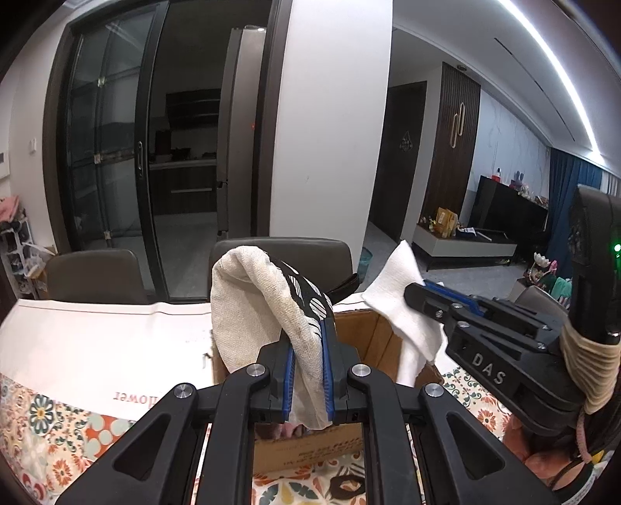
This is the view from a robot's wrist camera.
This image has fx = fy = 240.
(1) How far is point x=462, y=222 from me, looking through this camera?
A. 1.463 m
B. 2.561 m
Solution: B. 2.561 m
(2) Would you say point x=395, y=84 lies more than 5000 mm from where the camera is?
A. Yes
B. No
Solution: B. No
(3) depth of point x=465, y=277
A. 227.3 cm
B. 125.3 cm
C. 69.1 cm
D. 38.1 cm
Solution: A. 227.3 cm
